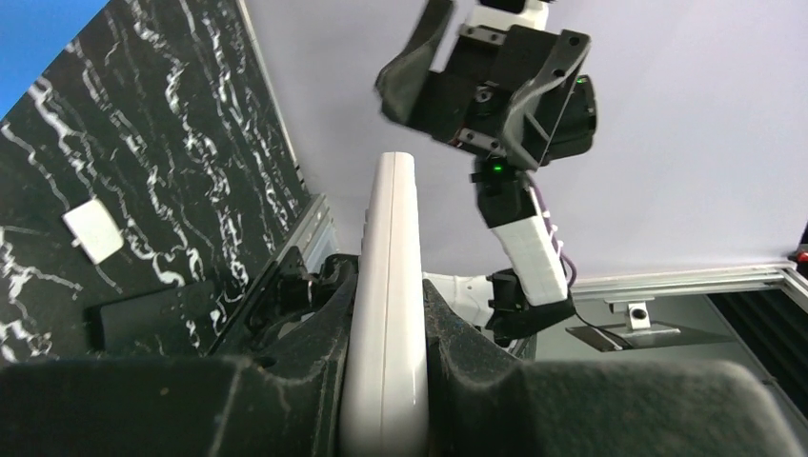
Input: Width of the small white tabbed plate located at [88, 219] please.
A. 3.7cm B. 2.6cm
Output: A
